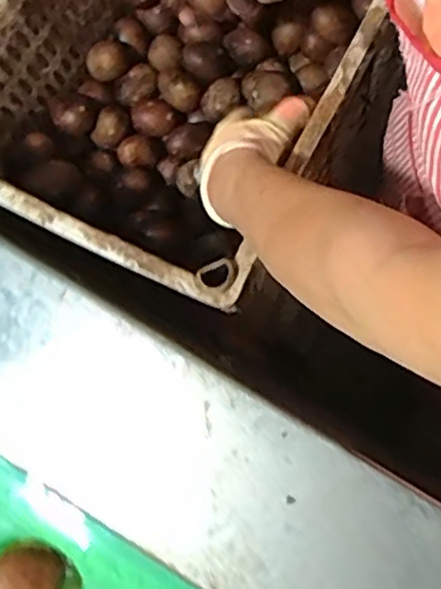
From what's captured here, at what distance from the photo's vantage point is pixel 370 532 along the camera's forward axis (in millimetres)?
433

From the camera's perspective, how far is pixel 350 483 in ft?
1.437

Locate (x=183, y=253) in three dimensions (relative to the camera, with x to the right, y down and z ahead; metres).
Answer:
(-0.031, -0.041, 0.614)

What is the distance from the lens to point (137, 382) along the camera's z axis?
46.4 centimetres

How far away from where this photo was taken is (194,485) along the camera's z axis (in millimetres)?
449

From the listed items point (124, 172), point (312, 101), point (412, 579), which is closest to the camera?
point (412, 579)

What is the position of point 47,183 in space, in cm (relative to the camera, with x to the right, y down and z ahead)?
(-15.6, -10.4, 61.7)

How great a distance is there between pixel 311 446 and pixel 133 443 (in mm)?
116

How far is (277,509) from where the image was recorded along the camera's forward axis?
1.442 ft

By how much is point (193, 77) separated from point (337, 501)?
1.415ft

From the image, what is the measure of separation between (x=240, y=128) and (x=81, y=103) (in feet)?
0.764

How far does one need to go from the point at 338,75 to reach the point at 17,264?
0.897 feet

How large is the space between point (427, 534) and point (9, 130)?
492 millimetres

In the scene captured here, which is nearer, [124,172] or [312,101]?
[312,101]

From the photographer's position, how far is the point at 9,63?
596 mm

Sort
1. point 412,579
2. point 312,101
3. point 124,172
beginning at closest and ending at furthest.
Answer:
point 412,579, point 312,101, point 124,172

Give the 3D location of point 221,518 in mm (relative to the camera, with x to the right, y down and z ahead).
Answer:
(4, 136, 444)

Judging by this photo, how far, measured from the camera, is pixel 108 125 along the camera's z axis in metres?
0.658

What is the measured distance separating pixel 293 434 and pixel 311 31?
15.90 inches

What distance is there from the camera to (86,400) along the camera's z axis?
471mm

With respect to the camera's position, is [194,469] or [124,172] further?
[124,172]

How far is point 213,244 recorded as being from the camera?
624 mm
